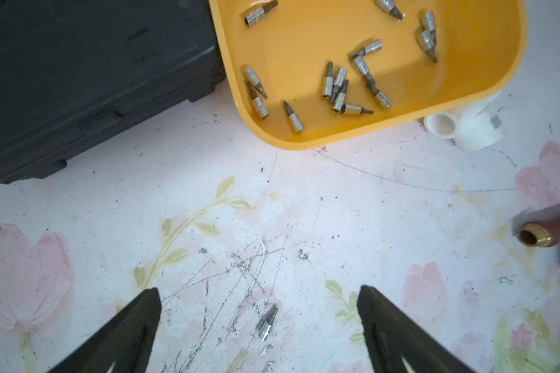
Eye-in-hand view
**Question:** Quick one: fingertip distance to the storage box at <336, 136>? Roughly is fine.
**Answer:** Close to 124 millimeters.

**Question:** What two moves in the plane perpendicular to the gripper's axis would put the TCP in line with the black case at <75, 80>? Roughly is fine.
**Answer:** The gripper should go 132 millimeters left and 80 millimeters up.

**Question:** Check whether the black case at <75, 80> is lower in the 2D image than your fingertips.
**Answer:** No.

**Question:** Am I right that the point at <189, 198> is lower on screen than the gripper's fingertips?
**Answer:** No.

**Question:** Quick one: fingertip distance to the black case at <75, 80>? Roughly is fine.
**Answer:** Close to 186 millimeters.

